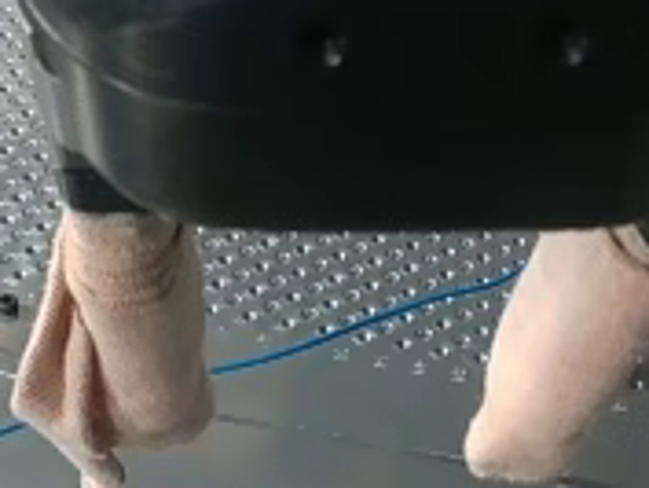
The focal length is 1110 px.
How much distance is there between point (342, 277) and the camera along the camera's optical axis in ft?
1.965

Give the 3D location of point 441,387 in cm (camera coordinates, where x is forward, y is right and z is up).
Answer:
(54.5, 5.8, -7.0)

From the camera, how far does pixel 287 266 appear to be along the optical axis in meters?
0.600

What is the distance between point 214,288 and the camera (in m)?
0.579

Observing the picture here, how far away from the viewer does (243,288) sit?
22.90 inches

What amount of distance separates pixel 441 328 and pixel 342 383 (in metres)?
0.070

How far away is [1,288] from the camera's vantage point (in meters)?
0.558

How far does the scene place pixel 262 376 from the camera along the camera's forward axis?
0.535 m

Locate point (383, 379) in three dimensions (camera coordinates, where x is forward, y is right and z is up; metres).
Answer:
(0.544, 0.029, -0.067)

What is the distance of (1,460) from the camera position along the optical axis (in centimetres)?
47.6

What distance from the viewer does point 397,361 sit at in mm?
555

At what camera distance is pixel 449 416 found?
1.743 feet

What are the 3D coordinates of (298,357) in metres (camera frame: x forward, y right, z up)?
(0.548, -0.013, -0.056)
